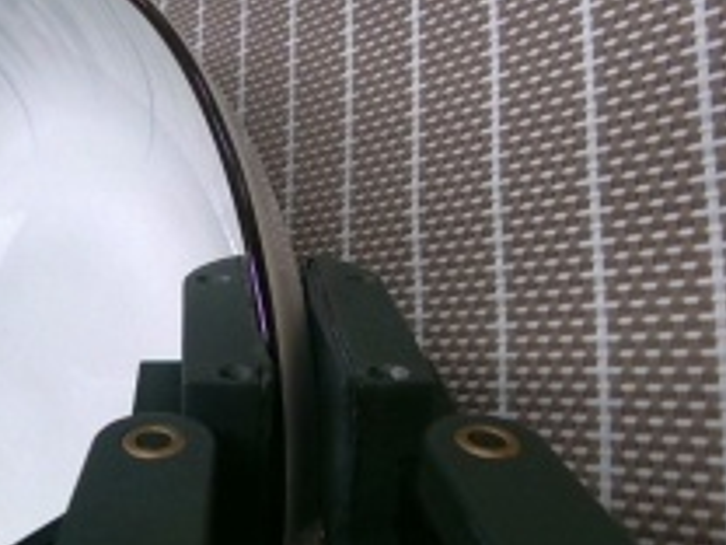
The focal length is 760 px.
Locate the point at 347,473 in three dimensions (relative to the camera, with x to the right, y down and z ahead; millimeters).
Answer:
(-2, 20, 76)

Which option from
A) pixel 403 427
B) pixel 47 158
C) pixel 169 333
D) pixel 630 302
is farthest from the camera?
pixel 47 158

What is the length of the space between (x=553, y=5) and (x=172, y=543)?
8.3cm

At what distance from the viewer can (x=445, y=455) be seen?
0.225 ft

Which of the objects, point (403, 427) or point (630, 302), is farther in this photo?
point (630, 302)

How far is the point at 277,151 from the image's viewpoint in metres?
0.128

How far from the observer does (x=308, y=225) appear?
126 millimetres

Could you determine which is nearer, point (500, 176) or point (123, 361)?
point (500, 176)

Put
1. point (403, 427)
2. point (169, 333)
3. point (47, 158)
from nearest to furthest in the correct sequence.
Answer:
point (403, 427), point (169, 333), point (47, 158)

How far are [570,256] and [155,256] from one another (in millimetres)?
69

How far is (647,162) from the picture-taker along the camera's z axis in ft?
0.314

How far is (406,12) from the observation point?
11.9cm

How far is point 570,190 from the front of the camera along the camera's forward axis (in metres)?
0.101

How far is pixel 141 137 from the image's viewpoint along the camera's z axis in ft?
0.444

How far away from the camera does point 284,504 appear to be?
0.079 m

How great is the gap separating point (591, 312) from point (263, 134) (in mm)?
60

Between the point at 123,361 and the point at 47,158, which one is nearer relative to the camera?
the point at 123,361

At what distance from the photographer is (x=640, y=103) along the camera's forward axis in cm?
9.7

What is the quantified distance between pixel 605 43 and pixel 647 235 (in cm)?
2.5

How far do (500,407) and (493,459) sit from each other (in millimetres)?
34

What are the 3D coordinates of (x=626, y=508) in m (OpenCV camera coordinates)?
(0.029, 0.027, 0.092)

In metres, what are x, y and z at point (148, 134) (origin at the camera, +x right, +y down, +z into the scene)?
(-0.039, -0.025, 0.134)

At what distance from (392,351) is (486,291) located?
0.100 feet
